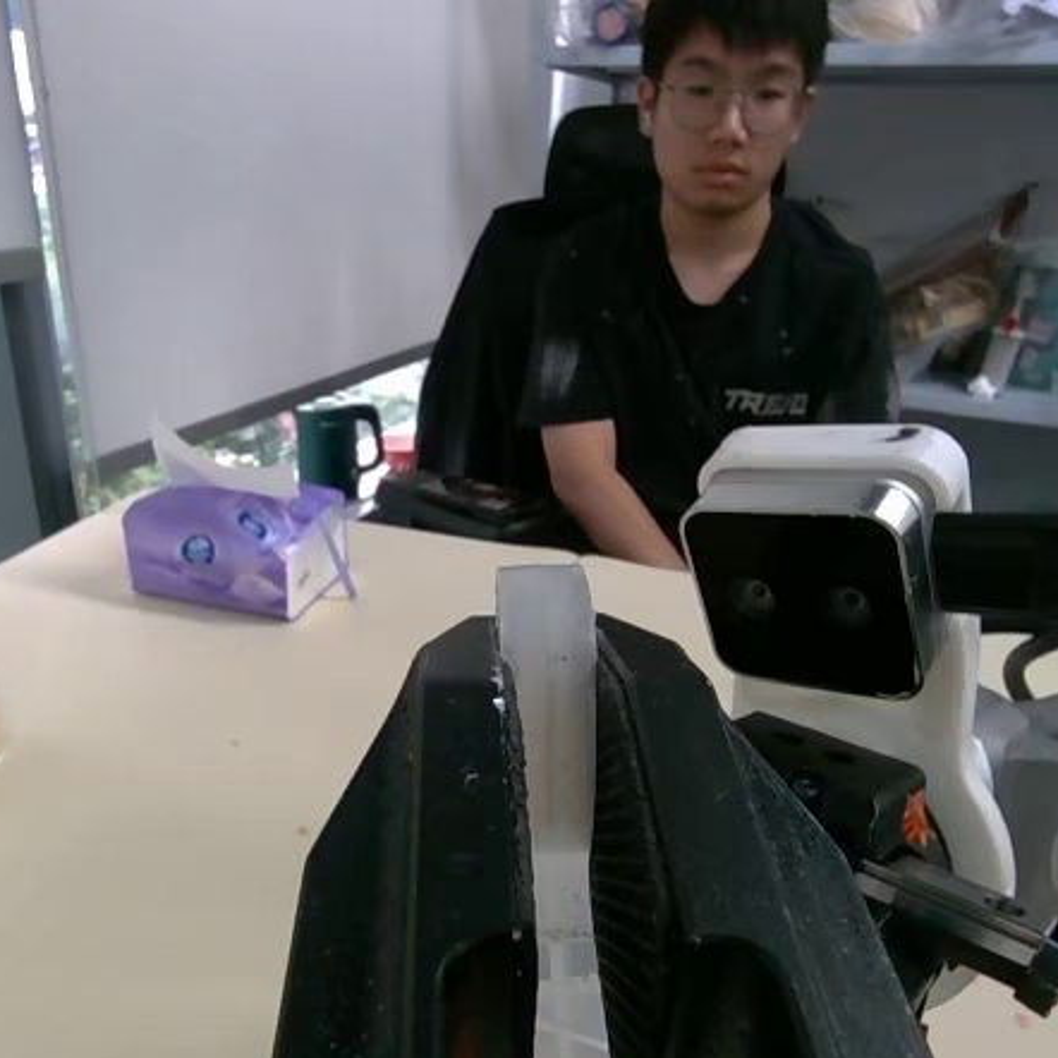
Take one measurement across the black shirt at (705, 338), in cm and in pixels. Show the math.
Actual size: about 39.7 cm
Opposite edges: (549, 425), (863, 251)
Apparent size = sqrt((863 - 549)^2 + (425 - 251)^2) = 359 px
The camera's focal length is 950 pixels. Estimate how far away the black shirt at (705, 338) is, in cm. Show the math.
Depth = focal length * actual size / apparent size = 950 * 39.7 / 359 = 105.1 cm
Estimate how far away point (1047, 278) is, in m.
1.340
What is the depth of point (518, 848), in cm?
6.3
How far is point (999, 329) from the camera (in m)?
1.381
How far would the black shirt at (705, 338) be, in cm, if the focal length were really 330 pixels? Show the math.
Depth = focal length * actual size / apparent size = 330 * 39.7 / 359 = 36.5 cm
